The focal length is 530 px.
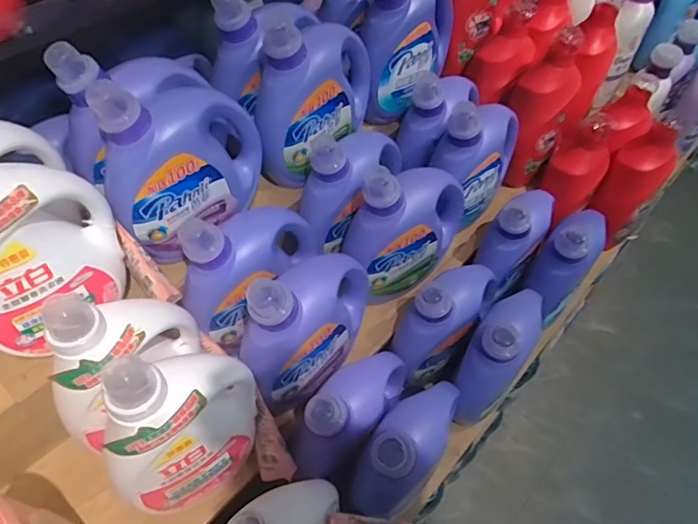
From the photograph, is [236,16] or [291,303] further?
[236,16]

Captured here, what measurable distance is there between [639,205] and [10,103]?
4.281ft

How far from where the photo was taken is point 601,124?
1108mm

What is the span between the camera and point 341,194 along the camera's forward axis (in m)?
0.869

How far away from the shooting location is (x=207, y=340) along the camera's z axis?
2.650ft

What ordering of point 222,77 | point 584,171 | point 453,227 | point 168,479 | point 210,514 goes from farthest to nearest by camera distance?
point 584,171 → point 453,227 → point 222,77 → point 210,514 → point 168,479

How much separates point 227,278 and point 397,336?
1.039 feet

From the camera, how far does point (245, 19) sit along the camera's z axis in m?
0.823

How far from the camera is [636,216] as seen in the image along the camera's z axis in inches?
51.58

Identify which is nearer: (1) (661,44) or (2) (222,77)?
(2) (222,77)

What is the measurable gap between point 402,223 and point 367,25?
395mm

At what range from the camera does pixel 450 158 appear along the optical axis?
97.5 centimetres

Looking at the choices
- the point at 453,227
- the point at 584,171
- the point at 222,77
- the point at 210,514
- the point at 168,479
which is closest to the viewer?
the point at 168,479

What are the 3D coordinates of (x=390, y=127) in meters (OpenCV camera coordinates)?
(0.086, -0.278, 1.103)

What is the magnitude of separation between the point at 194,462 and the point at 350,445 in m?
0.208

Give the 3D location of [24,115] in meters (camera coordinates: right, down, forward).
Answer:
(-0.536, -0.242, 0.880)

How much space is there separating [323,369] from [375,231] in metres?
0.231

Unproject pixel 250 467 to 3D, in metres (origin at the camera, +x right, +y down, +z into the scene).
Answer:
(-0.152, 0.316, 0.818)

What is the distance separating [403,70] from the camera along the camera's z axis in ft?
3.328

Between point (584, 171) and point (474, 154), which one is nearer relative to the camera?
point (474, 154)

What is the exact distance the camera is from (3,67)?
82.8 cm

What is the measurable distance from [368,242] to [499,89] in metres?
0.527

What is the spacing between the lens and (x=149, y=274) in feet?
2.352
